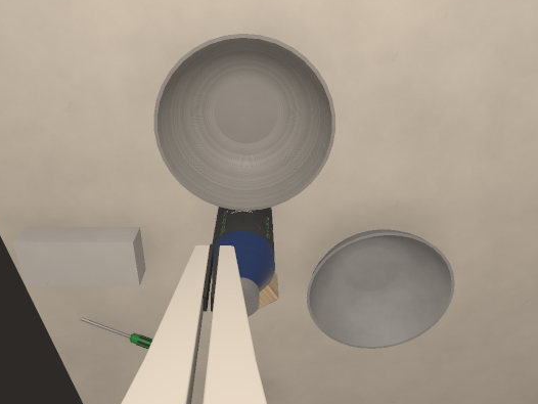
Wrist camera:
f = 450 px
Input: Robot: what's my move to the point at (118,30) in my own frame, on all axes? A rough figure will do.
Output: 10 centimeters to the left, 4 centimeters up, 30 centimeters forward.
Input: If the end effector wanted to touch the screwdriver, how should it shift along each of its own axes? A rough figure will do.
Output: 13 centimeters to the left, 31 centimeters down, 29 centimeters forward.
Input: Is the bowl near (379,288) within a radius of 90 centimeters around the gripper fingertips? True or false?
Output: True.
